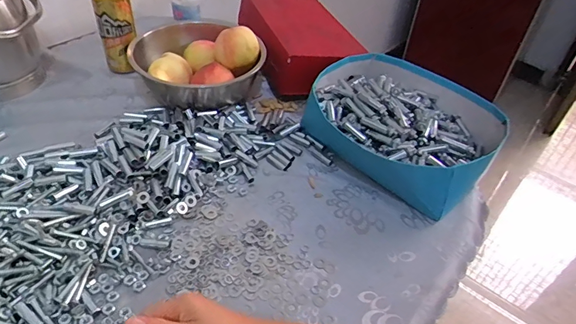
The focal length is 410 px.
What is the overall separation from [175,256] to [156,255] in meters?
0.02

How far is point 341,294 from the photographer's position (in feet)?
1.64

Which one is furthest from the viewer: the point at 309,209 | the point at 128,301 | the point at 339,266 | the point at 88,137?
the point at 88,137

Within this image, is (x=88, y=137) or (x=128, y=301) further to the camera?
(x=88, y=137)

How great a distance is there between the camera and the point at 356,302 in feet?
1.62

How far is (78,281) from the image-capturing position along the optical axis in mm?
468

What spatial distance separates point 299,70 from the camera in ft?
2.37

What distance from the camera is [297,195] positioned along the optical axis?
61.3 cm

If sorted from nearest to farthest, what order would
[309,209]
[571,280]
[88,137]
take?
1. [309,209]
2. [88,137]
3. [571,280]

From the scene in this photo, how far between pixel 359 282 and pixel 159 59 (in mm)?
509

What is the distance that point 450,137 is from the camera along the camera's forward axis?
0.63 m

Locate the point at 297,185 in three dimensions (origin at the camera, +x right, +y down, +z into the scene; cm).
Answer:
(1.4, 3.6, 62.9)

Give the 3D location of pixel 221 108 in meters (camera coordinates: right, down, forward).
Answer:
(-0.120, -0.096, 0.733)

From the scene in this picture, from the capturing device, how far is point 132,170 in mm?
565

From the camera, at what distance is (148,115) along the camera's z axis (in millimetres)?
703

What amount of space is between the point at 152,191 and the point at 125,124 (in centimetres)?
18.0

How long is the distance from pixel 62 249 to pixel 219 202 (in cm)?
20.5

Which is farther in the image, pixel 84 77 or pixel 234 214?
pixel 84 77

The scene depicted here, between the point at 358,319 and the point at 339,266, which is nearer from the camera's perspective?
the point at 358,319

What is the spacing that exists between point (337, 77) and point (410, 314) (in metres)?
0.41

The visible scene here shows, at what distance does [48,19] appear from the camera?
0.87 meters

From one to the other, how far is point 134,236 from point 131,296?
0.08m

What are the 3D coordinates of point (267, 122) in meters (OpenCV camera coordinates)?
(-0.036, -0.068, 0.712)
